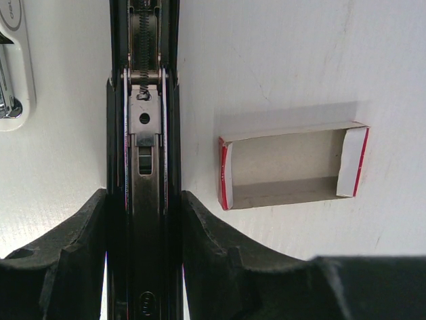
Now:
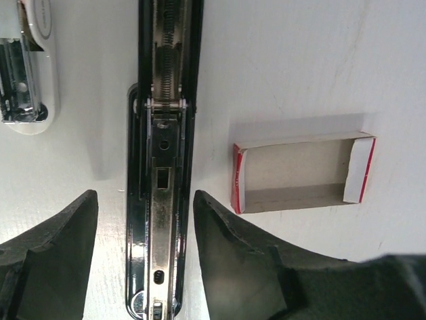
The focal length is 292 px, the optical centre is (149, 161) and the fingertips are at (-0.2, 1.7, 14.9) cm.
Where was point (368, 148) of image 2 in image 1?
[361, 139]
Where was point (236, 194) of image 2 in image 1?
[222, 189]
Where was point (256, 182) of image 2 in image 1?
[244, 176]
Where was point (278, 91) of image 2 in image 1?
[263, 80]
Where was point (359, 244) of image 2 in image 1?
[355, 240]
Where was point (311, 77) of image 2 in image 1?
[299, 64]
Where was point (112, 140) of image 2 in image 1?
[91, 135]
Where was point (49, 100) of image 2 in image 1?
[23, 95]
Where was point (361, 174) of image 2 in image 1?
[355, 167]
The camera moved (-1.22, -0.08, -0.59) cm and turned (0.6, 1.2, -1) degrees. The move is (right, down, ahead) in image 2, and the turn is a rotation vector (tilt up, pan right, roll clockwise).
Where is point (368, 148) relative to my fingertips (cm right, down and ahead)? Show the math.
Same point in image 1: (361, 139)
Lens distortion: small
Without the rotation = (361, 139) rotated by (-0.6, -1.2, 1) degrees = (352, 146)
Shift in x = 352 - 368 = -16 px
Pixels from centre = 352 - 149 = 203 px
Depth = (focal length × move right - pixels from centre × move ahead) / shift = (292 × (-1.22) - 203 × (-0.59)) / (-16) = (-356.24 - (-119.77)) / (-16) = -236.47 / (-16) = 14.8 cm
Right of the camera ≈ 11.3 cm
Down from the camera ≈ -0.7 cm
Offset = (right, down, depth) - fingertips = (11.3, -0.7, 14.8) - (-0.2, 1.7, 14.9) = (11.5, -2.4, -0.1) cm
Between the fingers? no
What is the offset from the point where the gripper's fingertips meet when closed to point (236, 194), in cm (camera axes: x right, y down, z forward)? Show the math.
Same point in image 1: (222, 189)
Lens distortion: small
Without the rotation = (222, 189) rotated by (-0.6, -1.2, 1) degrees = (215, 193)
Shift in x = 215 - 236 = -21 px
Pixels from centre = 215 - 149 = 66 px
Depth = (focal length × move right - pixels from centre × move ahead) / shift = (292 × (-1.22) - 66 × (-0.59)) / (-21) = (-356.24 - (-38.94)) / (-21) = -317.3 / (-21) = 15.1 cm
Right of the camera = (x - centre x) × depth / focal length = (236 - 149) × 15.1 / 292 = 4.5 cm
Down from the camera = (y - centre y) × depth / focal length = (194 - 161) × 15.1 / 292 = 1.7 cm
Offset = (right, down, depth) - fingertips = (4.5, 1.7, 15.1) - (-0.2, 1.7, 14.9) = (4.7, 0.0, 0.2) cm
Between the fingers? maybe
